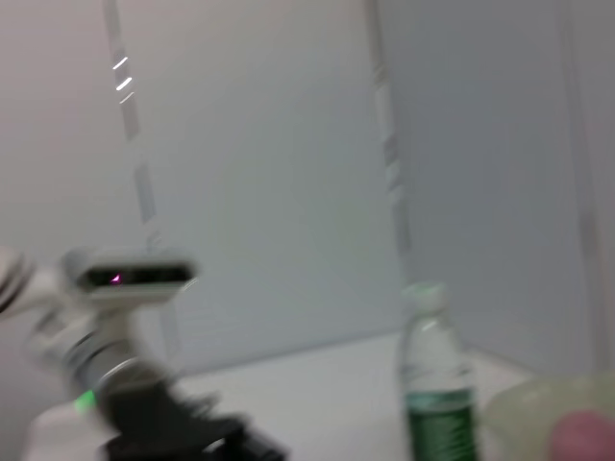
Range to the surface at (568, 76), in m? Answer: 0.595
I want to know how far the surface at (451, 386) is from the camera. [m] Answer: 0.460
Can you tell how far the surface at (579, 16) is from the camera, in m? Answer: 0.570
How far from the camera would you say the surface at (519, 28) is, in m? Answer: 0.648
